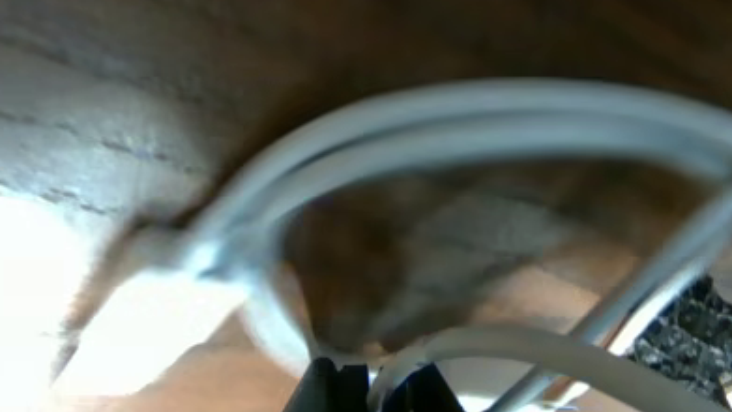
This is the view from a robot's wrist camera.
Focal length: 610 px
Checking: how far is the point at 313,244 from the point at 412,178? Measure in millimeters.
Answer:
15 millimeters
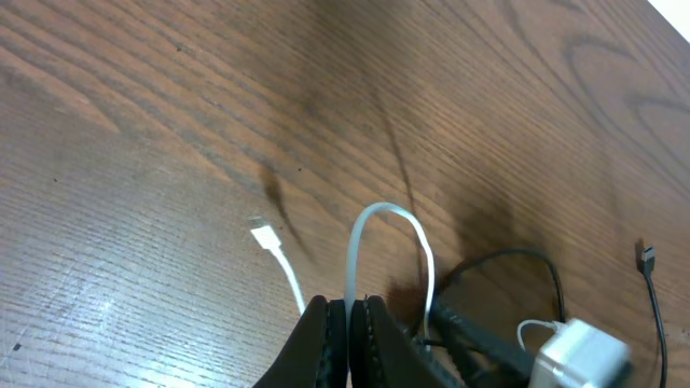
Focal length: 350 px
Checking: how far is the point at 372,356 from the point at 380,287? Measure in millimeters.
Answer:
209 millimeters
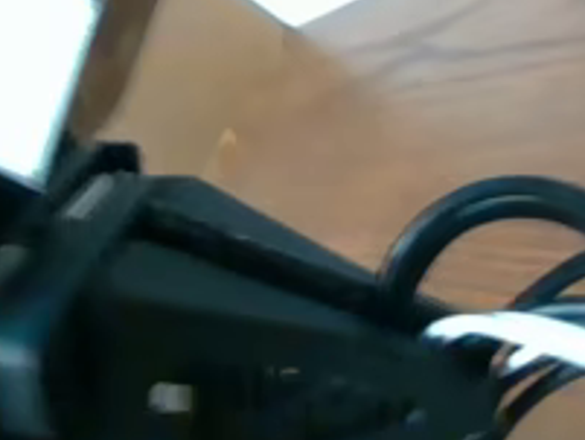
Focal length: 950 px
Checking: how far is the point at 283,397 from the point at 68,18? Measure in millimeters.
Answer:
82 millimeters
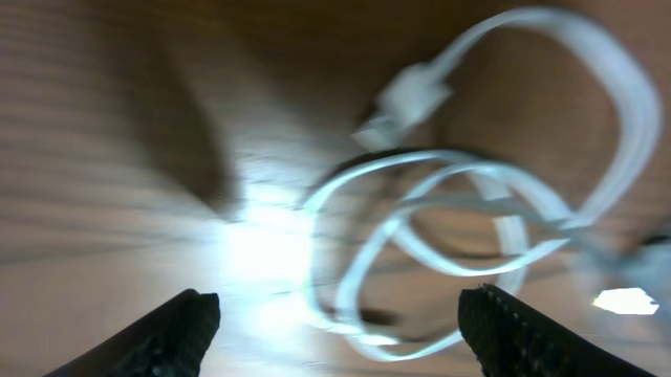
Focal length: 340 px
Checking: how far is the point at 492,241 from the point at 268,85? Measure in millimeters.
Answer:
107 millimeters
